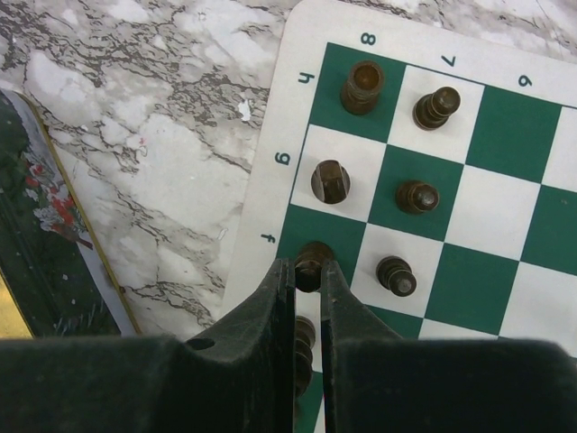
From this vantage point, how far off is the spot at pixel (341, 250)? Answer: Estimated at 7.1 inches.
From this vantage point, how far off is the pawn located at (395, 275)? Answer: Estimated at 6.1 inches.
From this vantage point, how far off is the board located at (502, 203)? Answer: Estimated at 6.8 inches.
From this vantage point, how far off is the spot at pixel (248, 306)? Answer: Estimated at 3.9 inches.
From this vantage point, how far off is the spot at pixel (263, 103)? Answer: Estimated at 7.1 inches.
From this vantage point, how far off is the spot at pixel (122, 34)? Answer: Estimated at 7.2 inches.
